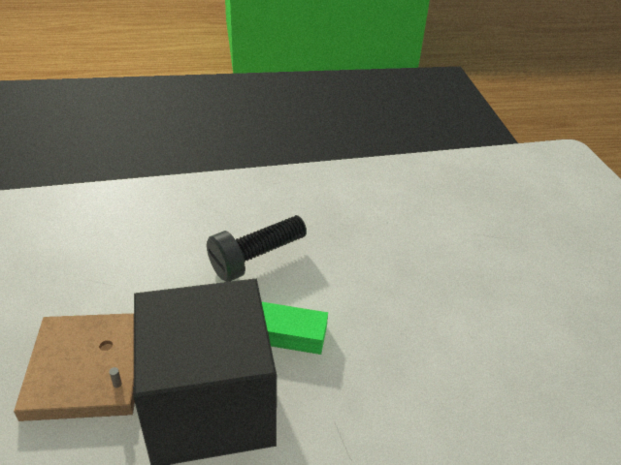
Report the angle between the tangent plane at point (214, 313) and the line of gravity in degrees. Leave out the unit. 90
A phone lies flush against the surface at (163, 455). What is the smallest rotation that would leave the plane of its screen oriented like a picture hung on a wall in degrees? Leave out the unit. 0
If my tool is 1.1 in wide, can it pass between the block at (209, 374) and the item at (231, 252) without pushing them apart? yes
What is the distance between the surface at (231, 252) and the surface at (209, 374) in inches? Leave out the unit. 4.6
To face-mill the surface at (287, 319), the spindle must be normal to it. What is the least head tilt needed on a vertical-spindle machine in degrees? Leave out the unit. 0
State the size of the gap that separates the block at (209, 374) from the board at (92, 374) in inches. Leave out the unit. 0.2
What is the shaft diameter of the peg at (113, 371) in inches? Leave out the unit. 0.2
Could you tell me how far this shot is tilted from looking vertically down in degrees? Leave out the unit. 49
